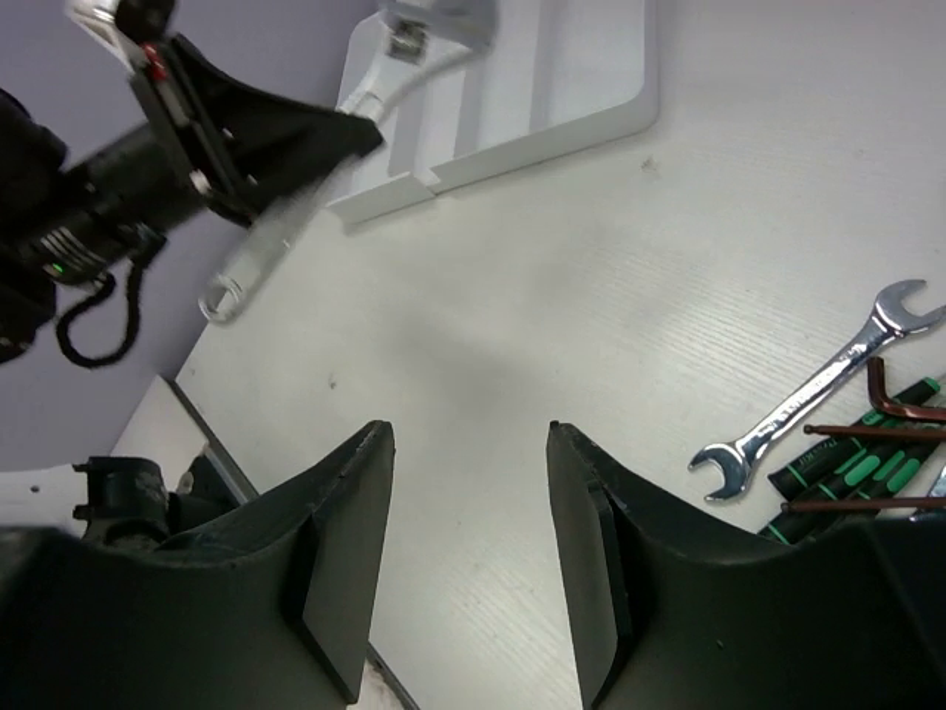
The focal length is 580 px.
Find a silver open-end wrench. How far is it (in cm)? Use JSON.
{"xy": [821, 392], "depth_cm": 33.3}
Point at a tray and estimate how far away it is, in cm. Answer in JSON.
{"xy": [562, 89], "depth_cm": 52.8}
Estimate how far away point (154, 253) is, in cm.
34.2
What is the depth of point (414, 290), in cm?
55.8
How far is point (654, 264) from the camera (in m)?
0.423
